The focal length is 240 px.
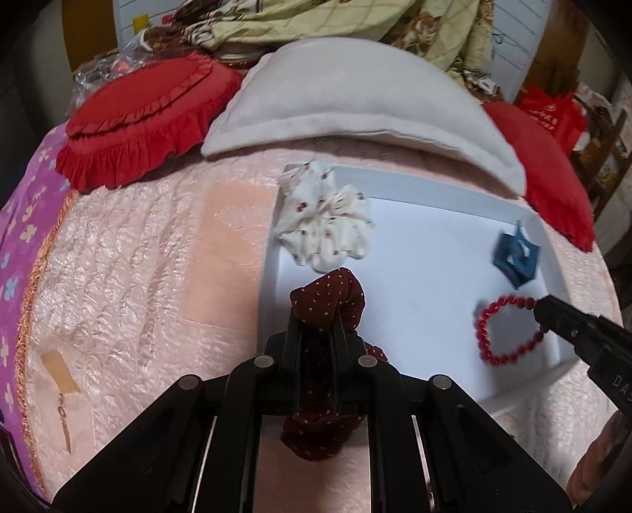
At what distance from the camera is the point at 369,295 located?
17.8cm

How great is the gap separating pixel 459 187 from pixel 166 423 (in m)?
0.284

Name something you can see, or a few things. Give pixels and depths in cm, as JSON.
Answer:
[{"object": "pink bedspread", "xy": [130, 276], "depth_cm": 16.5}, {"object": "dark red dotted scrunchie", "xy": [330, 292], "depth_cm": 12.3}, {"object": "grey-white pillow", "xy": [355, 103], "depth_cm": 20.9}, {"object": "white patterned scrunchie", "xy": [324, 221], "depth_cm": 17.1}, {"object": "white tray", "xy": [466, 253], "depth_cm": 20.8}, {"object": "red ruffled cushion", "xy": [138, 118], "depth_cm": 18.5}]

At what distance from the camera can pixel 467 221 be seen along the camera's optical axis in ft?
0.760

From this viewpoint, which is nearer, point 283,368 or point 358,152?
point 283,368

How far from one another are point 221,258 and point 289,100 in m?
0.173

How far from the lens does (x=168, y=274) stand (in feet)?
0.558

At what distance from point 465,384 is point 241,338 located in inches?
6.86

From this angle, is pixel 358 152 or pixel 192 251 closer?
pixel 192 251

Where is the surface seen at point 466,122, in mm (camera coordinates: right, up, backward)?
(180, 160, -210)

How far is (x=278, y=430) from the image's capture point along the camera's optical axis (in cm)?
11.5

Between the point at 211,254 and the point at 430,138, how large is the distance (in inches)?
9.47

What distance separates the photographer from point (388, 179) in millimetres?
213

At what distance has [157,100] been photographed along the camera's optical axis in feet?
0.627

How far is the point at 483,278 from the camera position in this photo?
0.639ft

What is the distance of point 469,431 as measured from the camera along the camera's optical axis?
0.151ft

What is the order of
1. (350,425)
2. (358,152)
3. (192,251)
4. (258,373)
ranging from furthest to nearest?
(358,152)
(192,251)
(350,425)
(258,373)

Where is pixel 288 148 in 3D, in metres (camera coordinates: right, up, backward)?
(-0.027, 0.121, -0.247)
